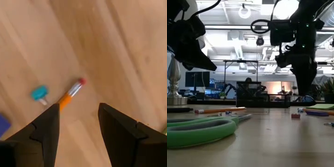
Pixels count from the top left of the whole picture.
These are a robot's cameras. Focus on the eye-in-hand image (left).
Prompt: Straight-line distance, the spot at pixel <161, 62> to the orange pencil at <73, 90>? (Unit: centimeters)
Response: 8.9 centimeters

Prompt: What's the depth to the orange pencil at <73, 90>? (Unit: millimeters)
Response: 149 millimeters

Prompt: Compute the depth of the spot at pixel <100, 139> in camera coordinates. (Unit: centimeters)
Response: 16.9 centimeters

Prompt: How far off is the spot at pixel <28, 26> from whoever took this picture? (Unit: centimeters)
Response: 13.1 centimeters

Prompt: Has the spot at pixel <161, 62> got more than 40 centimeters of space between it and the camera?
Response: No

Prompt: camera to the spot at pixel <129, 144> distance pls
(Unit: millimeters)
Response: 68 millimeters

